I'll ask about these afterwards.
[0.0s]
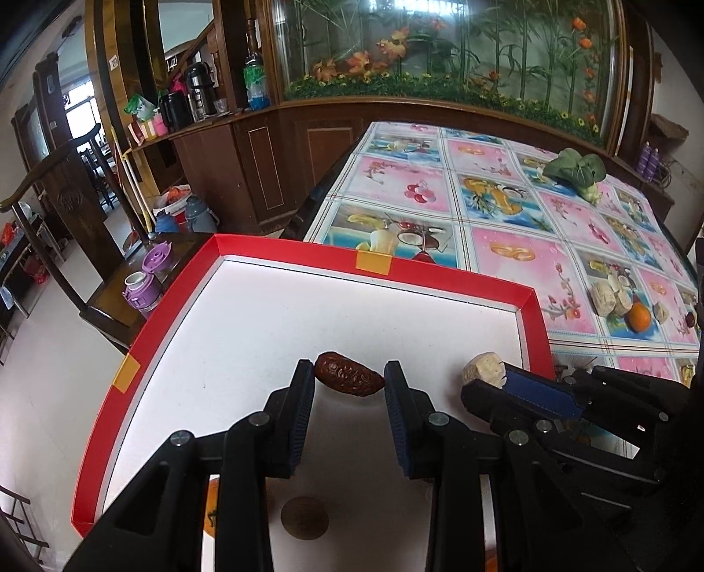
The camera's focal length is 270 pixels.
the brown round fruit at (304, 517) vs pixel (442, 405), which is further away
pixel (442, 405)
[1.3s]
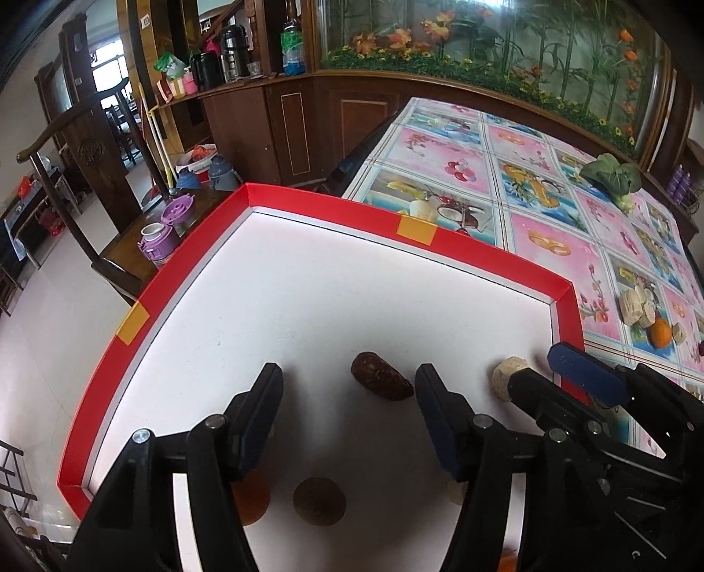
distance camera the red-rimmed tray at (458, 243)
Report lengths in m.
0.165 m
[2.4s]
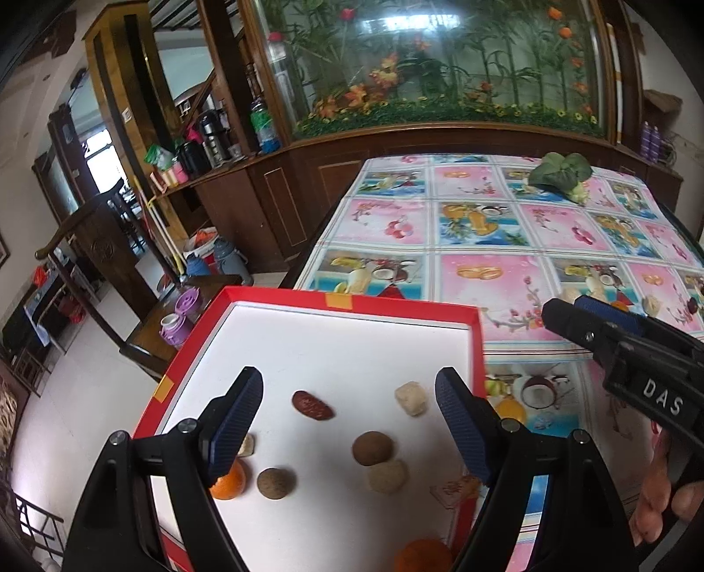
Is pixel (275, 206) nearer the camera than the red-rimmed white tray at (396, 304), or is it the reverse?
the red-rimmed white tray at (396, 304)
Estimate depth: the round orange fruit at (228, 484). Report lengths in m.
0.132 m
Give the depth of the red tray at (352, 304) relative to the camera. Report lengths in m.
0.243 m
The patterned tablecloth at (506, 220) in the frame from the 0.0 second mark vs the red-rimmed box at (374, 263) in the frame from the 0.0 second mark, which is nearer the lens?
the red-rimmed box
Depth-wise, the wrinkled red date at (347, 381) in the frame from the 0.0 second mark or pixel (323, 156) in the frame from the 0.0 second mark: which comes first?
the wrinkled red date at (347, 381) in the frame from the 0.0 second mark
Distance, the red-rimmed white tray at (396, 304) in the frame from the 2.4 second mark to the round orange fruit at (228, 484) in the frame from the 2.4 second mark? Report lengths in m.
0.191 m
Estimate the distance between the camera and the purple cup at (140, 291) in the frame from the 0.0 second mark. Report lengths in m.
0.329 m
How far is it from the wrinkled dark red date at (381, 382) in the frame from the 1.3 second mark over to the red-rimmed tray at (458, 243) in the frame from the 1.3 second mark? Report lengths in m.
0.104 m
